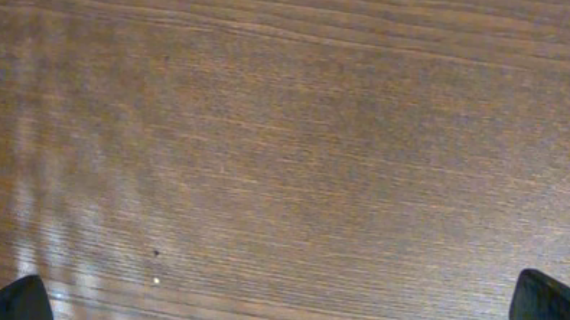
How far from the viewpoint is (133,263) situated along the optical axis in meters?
0.26

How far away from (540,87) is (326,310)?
0.502 ft

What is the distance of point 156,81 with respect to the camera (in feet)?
0.80

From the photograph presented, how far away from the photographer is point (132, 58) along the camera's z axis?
24.4cm

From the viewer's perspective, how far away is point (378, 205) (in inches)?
9.34

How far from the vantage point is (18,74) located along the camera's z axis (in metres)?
0.26

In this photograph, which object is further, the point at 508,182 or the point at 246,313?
the point at 246,313

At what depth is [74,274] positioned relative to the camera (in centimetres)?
27.1

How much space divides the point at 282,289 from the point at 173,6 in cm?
15.8

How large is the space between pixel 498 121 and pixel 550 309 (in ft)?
0.51

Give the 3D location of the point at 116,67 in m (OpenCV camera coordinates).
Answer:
(-0.090, -0.050, 0.247)

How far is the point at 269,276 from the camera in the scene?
25.3 centimetres

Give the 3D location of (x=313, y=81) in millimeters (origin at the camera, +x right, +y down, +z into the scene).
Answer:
(14, -39, 232)

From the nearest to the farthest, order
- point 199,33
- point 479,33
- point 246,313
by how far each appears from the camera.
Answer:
1. point 479,33
2. point 199,33
3. point 246,313

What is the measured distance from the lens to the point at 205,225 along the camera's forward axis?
0.25 meters

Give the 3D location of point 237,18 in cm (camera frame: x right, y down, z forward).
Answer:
(-2.4, -7.2, 23.2)

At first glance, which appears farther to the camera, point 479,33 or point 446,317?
point 446,317

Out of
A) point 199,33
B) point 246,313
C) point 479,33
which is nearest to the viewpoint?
point 479,33

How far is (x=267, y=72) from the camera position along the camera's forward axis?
23.5cm

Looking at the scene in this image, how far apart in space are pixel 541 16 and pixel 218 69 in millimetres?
156

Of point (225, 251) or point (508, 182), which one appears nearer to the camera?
point (508, 182)

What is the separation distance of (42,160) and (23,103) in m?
0.03

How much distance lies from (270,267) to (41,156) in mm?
142
